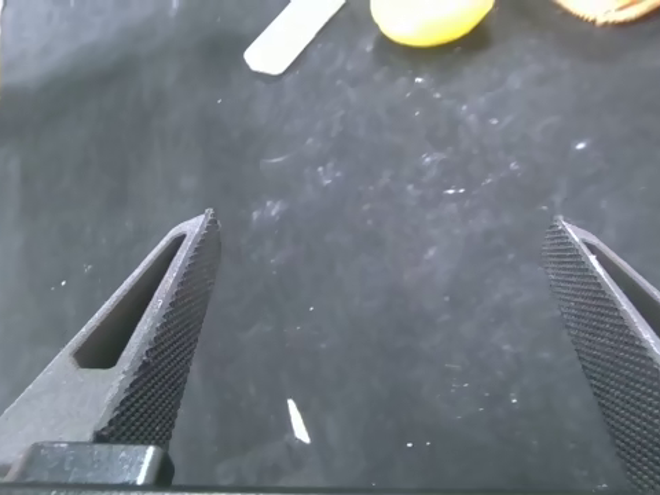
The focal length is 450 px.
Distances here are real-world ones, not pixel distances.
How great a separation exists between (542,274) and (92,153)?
1.160 feet

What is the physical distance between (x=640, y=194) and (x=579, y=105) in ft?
0.230

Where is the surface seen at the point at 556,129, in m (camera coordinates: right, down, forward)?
(0.133, -0.069, 0.256)

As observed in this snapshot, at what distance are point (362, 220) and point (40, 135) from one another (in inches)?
12.98

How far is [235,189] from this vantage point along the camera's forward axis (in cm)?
30.9

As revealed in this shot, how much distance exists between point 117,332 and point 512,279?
7.29 inches

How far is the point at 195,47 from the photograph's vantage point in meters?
0.414

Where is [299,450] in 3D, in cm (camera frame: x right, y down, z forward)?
(-1.4, 9.6, 21.0)

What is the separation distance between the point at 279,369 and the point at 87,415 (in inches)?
6.55

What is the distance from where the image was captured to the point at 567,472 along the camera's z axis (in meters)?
0.173

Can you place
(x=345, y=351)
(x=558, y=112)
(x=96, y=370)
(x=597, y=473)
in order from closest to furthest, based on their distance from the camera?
(x=96, y=370), (x=597, y=473), (x=345, y=351), (x=558, y=112)

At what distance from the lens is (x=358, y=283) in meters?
0.245

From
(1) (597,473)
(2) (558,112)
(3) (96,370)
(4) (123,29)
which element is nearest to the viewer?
(3) (96,370)

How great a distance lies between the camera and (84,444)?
6.7 centimetres

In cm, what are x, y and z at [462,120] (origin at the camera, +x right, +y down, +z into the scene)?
(8.4, -8.1, 28.1)

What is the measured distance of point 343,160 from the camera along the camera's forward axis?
0.963 feet

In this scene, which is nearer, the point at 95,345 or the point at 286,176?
the point at 95,345

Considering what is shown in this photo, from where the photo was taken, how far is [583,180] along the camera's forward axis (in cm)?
23.4

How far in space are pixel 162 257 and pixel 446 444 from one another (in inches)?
5.86

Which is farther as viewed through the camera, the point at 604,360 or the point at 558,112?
the point at 558,112

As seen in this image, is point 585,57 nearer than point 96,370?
No

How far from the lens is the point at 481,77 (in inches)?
11.58

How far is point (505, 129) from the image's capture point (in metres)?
0.267
